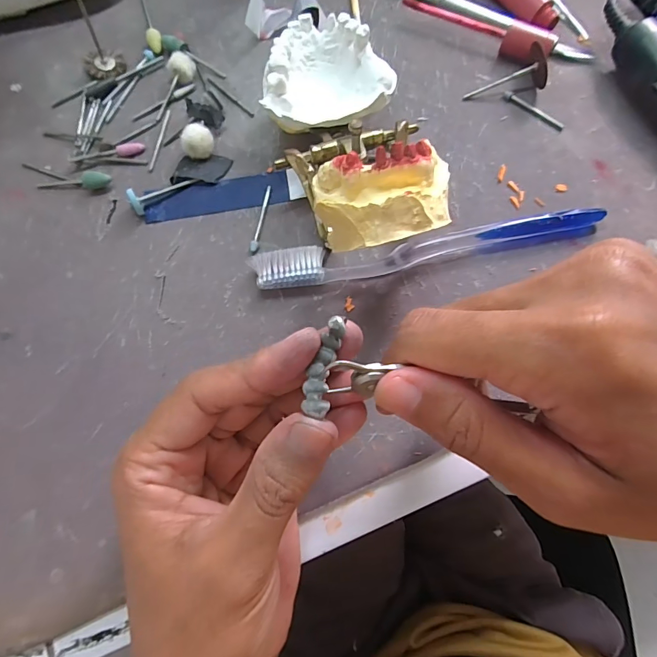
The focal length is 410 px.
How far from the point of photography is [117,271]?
9.14 inches

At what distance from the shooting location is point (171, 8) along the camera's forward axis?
28.4 centimetres

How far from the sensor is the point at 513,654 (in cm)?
33.8

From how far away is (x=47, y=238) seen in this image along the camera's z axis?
24.1 cm

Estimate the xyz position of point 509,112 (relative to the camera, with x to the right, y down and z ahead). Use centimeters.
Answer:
(11.1, -13.2, 25.2)

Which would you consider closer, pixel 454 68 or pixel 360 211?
pixel 360 211

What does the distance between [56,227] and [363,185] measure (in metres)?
0.191

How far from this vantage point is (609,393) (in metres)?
0.093

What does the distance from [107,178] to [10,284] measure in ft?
0.260

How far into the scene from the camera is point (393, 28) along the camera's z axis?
278 millimetres

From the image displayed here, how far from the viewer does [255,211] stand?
240 millimetres

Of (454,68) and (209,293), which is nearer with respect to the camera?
(209,293)

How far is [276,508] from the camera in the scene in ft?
0.405

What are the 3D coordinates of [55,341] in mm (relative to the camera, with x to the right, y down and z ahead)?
(-145, 7, 222)

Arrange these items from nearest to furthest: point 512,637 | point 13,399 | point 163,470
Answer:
point 163,470
point 13,399
point 512,637

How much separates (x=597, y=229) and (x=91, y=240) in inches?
11.23

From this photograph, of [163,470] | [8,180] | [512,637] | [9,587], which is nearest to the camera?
[163,470]

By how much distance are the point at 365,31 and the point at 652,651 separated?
1.144 m

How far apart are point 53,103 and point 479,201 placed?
271 mm

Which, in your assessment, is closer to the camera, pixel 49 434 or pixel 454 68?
pixel 49 434

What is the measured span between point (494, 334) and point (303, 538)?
0.459 ft

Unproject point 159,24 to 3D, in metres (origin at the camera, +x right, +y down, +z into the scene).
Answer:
(-0.111, -0.200, 0.276)

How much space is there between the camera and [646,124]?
0.796 ft
